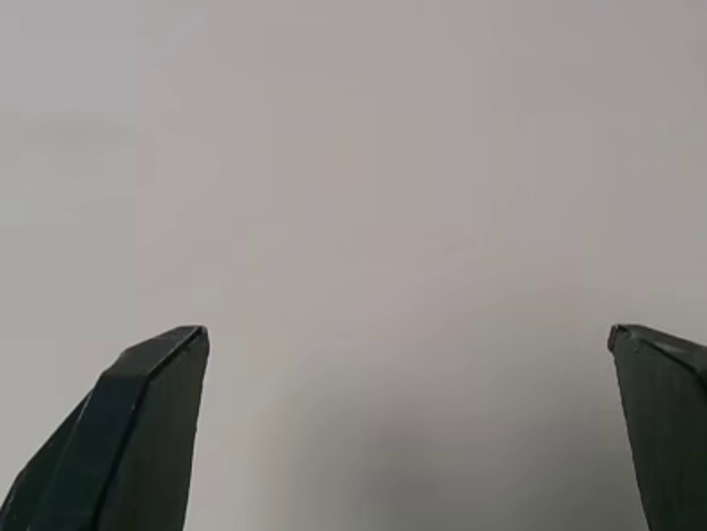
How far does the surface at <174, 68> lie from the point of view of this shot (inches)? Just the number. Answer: 10.7
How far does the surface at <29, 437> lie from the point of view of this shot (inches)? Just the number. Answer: 7.7
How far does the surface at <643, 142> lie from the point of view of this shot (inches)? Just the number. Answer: 9.9
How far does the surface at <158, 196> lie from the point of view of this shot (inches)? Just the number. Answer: 9.4
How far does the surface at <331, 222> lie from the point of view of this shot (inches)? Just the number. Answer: 9.2
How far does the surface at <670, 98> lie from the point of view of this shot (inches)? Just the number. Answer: 10.3
